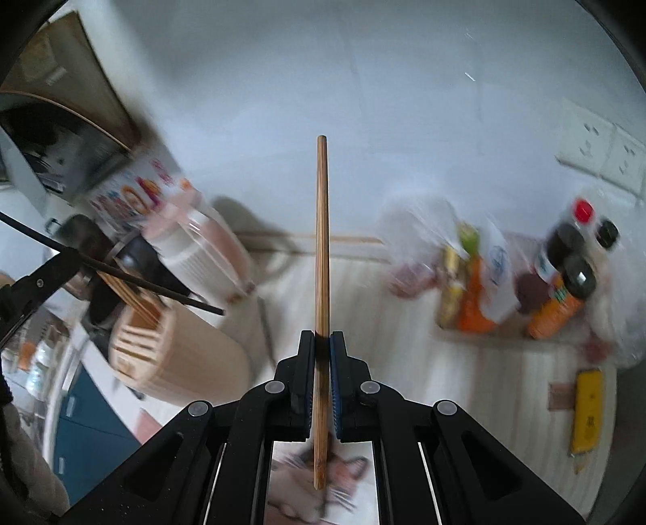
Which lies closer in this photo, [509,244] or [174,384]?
[174,384]

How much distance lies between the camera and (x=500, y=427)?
0.810 ft

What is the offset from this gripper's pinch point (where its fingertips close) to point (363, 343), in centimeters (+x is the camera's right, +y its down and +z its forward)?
(6.6, 7.4, 26.4)

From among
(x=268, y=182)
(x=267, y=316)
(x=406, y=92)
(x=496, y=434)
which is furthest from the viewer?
(x=267, y=316)

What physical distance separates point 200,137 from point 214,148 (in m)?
0.035

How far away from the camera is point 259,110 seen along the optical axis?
0.286 m

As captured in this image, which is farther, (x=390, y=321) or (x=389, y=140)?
(x=390, y=321)

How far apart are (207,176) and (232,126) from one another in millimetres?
149

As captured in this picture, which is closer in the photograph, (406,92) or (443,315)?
(406,92)

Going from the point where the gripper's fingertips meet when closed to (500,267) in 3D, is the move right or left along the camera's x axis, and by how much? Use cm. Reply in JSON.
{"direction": "right", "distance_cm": 20.1}

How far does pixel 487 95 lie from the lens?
174 millimetres

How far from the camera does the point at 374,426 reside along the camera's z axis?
6.6 centimetres

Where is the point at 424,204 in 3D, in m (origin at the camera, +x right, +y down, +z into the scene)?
(0.136, -0.093, 0.301)

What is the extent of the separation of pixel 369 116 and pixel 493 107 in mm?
154

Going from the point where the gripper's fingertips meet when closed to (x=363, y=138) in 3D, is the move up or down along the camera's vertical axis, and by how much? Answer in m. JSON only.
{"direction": "up", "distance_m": 0.214}

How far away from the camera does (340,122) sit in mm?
276

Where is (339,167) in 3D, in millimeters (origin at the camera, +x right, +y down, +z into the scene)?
(26, -156, 339)

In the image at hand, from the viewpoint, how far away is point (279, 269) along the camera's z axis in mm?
532

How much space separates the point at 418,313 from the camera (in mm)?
395

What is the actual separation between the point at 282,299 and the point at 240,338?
0.114 metres

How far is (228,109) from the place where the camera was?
292 millimetres

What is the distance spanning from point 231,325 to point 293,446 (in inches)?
10.60

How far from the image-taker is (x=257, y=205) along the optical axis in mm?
470

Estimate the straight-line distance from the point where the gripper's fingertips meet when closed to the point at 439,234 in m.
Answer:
0.243

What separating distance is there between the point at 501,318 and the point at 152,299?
1.483 ft

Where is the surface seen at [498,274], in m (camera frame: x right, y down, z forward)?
(0.201, -0.001, 0.233)

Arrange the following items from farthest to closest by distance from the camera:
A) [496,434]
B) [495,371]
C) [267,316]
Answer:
[267,316]
[495,371]
[496,434]
